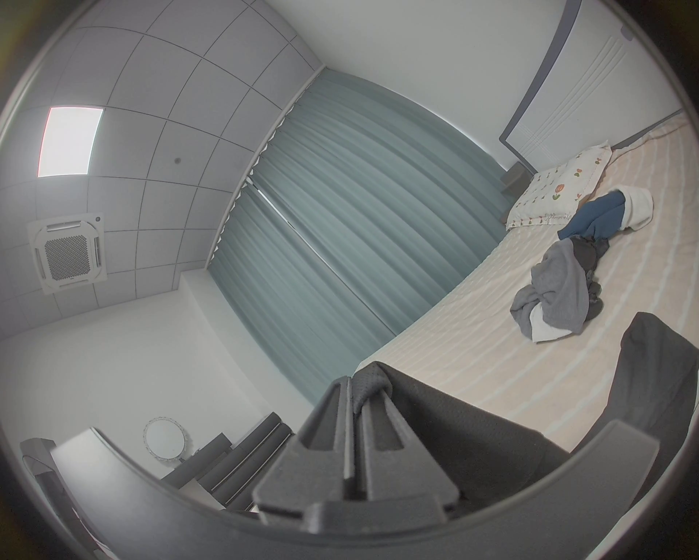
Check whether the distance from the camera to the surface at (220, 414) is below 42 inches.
No.
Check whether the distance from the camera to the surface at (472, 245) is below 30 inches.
No.
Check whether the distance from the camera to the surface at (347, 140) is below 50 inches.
No.
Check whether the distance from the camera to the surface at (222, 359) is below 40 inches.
No.
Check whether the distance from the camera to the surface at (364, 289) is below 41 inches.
No.
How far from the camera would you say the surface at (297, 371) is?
88.6 inches.
